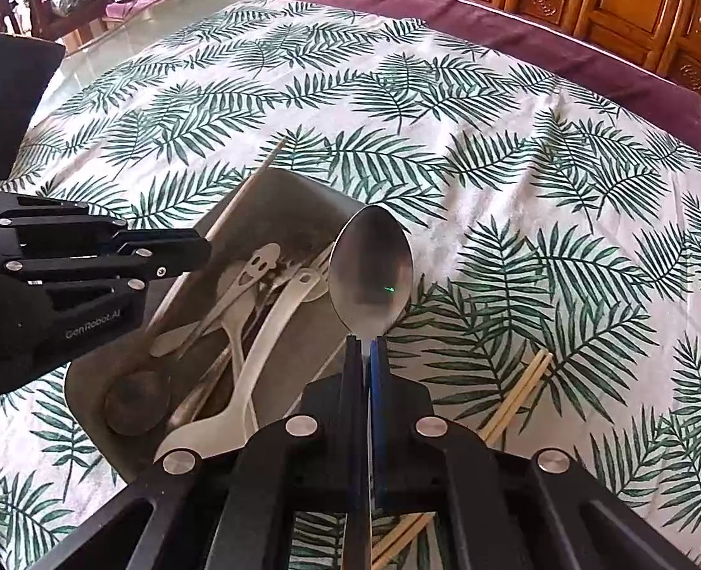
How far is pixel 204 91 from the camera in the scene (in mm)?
412

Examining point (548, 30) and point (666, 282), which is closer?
point (666, 282)

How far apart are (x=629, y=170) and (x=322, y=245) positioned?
35.0cm

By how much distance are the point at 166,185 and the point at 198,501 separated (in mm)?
324

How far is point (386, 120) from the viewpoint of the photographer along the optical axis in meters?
0.37

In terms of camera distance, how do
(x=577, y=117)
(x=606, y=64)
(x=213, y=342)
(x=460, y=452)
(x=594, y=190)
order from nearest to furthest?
(x=460, y=452)
(x=213, y=342)
(x=594, y=190)
(x=577, y=117)
(x=606, y=64)

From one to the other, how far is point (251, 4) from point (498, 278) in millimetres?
674

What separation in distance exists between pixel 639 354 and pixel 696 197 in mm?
263

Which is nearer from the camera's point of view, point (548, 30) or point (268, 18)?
point (268, 18)

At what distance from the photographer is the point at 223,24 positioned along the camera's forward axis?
1.753 feet

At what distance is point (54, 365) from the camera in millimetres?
98

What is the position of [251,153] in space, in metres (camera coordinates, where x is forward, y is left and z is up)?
(0.346, 0.095, 0.123)

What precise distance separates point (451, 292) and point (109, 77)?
583mm

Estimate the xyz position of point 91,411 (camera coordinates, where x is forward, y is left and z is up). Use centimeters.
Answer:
(19.3, 15.9, -8.1)

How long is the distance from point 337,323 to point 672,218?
0.36 metres

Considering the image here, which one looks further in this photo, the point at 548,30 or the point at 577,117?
the point at 548,30

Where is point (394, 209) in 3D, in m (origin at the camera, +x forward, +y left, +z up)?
(0.304, -0.035, 0.060)

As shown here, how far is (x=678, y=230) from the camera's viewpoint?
11.59 inches

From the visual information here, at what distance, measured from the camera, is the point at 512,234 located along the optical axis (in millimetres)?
292

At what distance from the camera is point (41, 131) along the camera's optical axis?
400 millimetres

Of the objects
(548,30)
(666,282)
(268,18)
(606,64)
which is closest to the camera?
(666,282)

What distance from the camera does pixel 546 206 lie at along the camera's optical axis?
1.014 feet

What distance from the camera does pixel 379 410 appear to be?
9.0 centimetres
